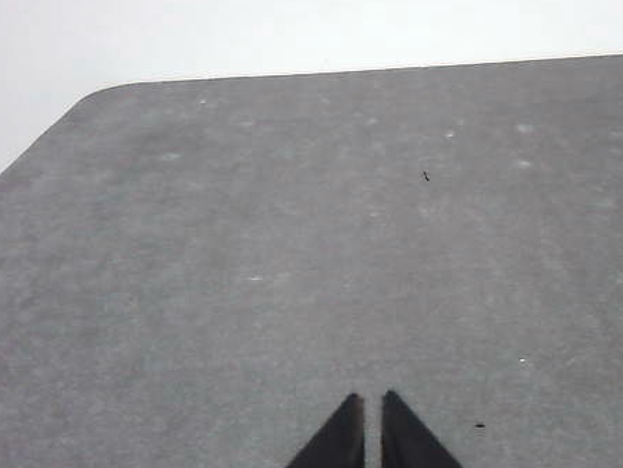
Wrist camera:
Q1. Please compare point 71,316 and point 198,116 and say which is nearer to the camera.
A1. Point 71,316.

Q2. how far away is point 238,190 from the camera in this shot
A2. 48.2 cm.

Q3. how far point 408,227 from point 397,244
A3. 2.1 cm.

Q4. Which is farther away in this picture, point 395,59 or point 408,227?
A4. Point 395,59.

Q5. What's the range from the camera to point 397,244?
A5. 39.3 cm.

